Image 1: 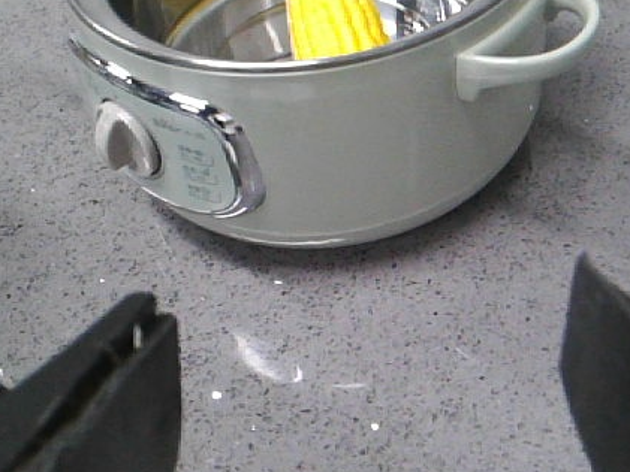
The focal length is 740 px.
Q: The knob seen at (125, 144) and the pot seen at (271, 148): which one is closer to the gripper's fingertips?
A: pot
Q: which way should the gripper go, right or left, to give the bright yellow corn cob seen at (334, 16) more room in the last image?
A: right
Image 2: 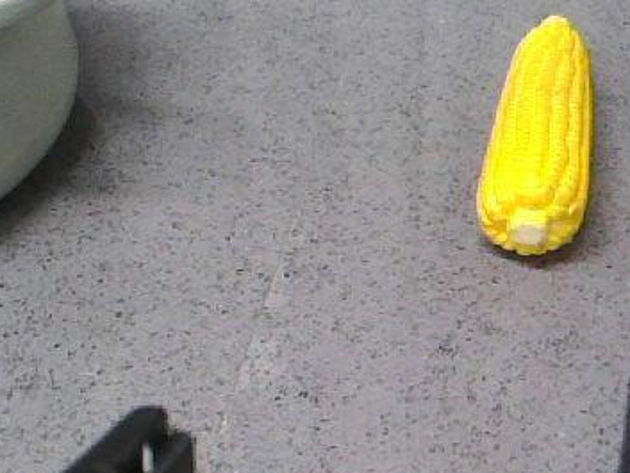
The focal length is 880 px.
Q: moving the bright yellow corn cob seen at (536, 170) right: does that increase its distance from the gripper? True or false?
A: True.
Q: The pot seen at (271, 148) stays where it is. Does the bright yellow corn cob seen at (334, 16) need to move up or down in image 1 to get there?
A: down
